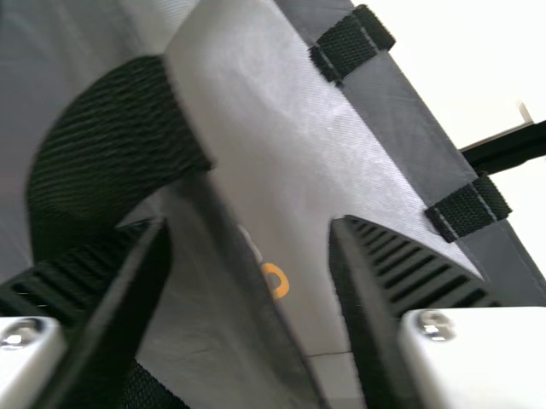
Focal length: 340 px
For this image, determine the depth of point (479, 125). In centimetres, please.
39.4 cm
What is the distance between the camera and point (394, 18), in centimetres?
41.5 cm
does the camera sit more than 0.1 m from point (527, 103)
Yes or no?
yes
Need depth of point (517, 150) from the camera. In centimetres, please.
37.1 cm
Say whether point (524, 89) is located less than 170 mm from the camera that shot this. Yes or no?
no
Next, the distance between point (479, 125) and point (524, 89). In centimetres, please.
5.6 cm
